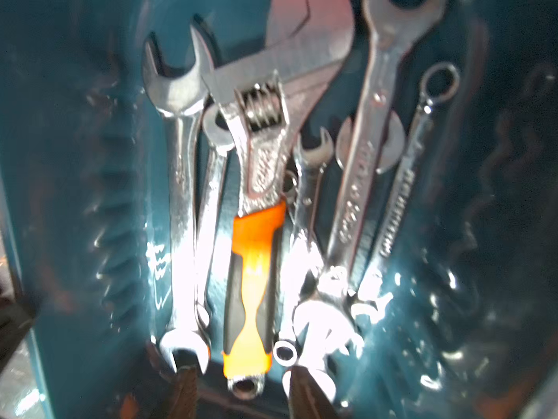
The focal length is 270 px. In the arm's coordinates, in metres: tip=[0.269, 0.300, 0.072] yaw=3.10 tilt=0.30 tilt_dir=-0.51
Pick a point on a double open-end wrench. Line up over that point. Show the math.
Double open-end wrench: at (179, 96)
Spot straight below the gripper: (265, 307)
Offset right in the image ~ -0.044 m
Offset up in the image ~ 0.094 m
Image right, in the arm's axes = (cos(yaw), sin(yaw)) = (cos(3.10), sin(3.10)) = (-0.999, 0.042)
Image up, in the arm's axes = (-sin(yaw), cos(yaw)) = (-0.042, -0.999)
Move = offset right * image right + offset up * image up = -0.044 * (-0.999, 0.042) + 0.094 * (-0.042, -0.999) = (0.040, -0.096) m
Target = tip + move = (0.269, 0.300) + (0.040, -0.096) = (0.309, 0.204) m
Length of the move = sqrt(0.040**2 + (-0.096)**2) = 0.104 m
Lined up already (within 0.02 m)? 0.104 >= 0.02, so no
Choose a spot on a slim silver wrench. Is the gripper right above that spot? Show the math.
Slim silver wrench: at (421, 125)
Spot straight below the gripper: (265, 307)
Offset right in the image ~ 0.057 m
Offset up in the image ~ 0.082 m
Image right, in the arm's axes = (cos(yaw), sin(yaw)) = (cos(3.10), sin(3.10)) = (-0.999, 0.042)
Image up, in the arm's axes = (-sin(yaw), cos(yaw)) = (-0.042, -0.999)
Move = offset right * image right + offset up * image up = 0.057 * (-0.999, 0.042) + 0.082 * (-0.042, -0.999) = (-0.060, -0.080) m
Target = tip + move = (0.269, 0.300) + (-0.060, -0.080) = (0.209, 0.220) m
Length of the move = sqrt((-0.060)**2 + (-0.080)**2) = 0.100 m
Lined up (within 0.02 m)? 0.100 >= 0.02, so no
